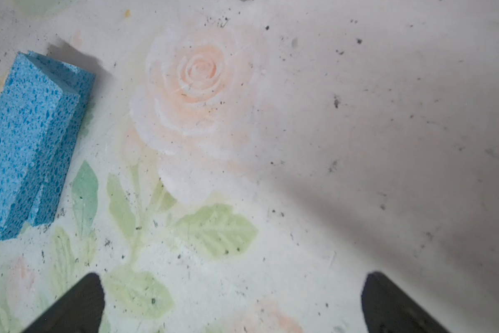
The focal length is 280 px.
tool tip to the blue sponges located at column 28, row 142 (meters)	0.19
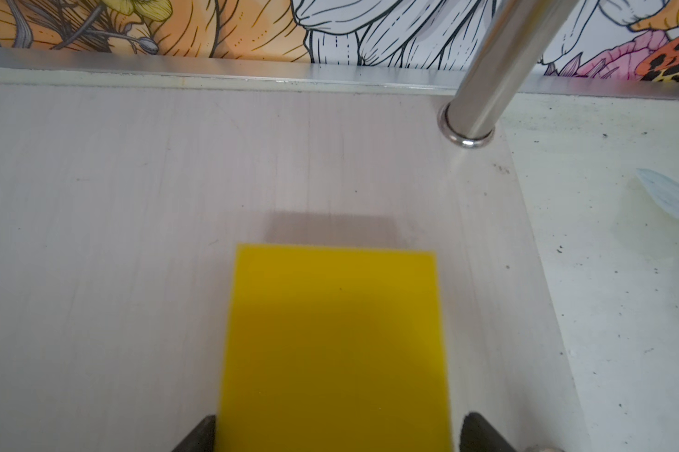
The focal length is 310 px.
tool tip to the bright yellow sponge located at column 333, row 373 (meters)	0.02
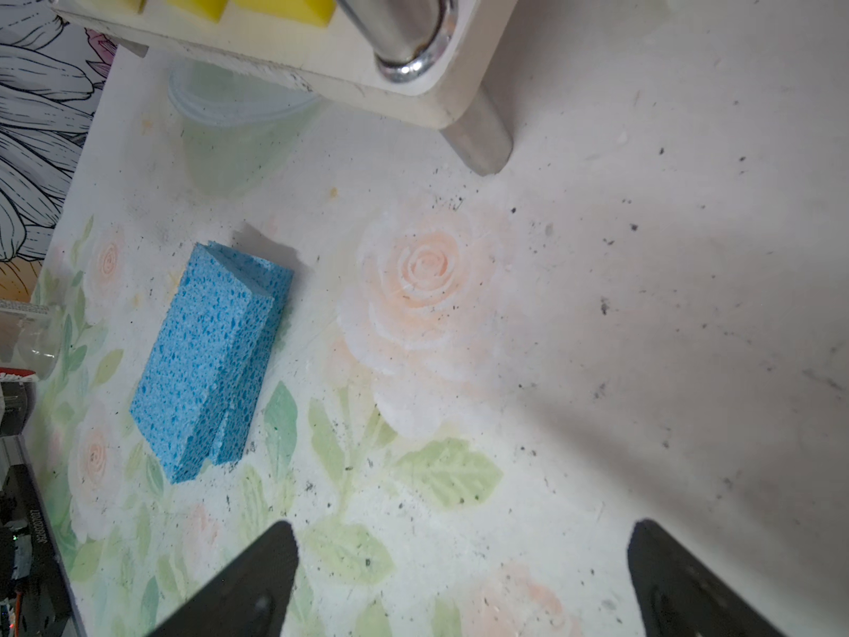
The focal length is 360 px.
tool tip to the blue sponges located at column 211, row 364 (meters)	0.18
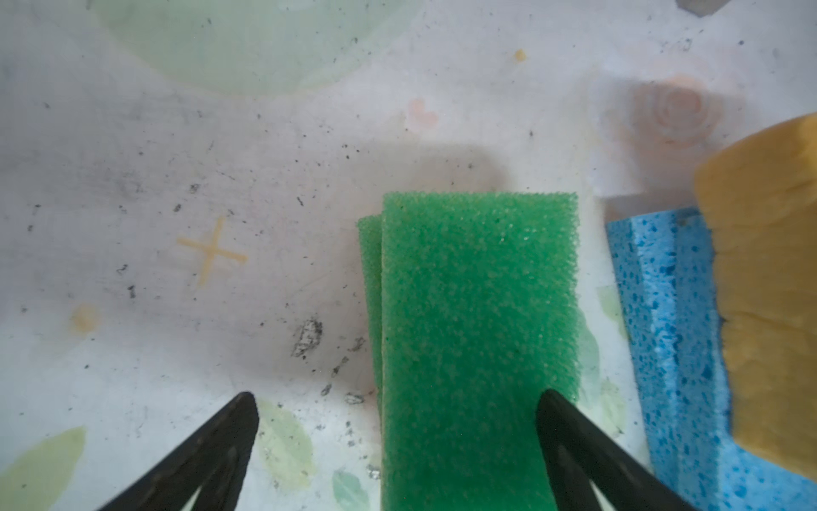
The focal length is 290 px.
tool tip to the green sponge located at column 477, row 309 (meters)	0.04
